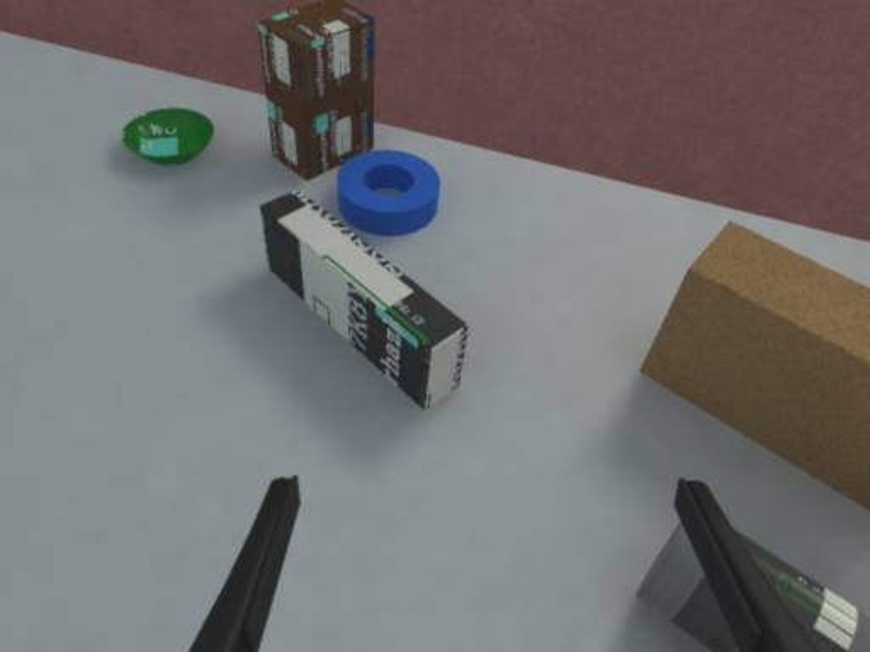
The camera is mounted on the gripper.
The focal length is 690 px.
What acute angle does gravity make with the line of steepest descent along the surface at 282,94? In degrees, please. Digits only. 0
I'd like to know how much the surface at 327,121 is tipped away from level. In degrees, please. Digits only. 90
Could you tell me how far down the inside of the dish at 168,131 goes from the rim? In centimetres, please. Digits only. 1.1
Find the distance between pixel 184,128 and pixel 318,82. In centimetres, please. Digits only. 12.4
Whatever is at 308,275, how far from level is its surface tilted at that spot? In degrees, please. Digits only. 90
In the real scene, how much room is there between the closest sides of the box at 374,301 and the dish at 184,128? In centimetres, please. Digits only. 10.9
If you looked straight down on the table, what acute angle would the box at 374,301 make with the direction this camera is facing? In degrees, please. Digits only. 49
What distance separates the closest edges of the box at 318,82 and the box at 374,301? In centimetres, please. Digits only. 6.8
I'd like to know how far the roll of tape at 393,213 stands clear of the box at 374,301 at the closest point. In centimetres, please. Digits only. 3.8
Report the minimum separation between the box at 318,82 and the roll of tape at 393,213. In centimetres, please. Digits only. 1.8
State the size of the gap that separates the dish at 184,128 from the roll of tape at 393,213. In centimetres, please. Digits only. 9.3
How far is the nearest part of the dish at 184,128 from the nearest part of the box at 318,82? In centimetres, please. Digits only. 3.8
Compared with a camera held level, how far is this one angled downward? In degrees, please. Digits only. 48
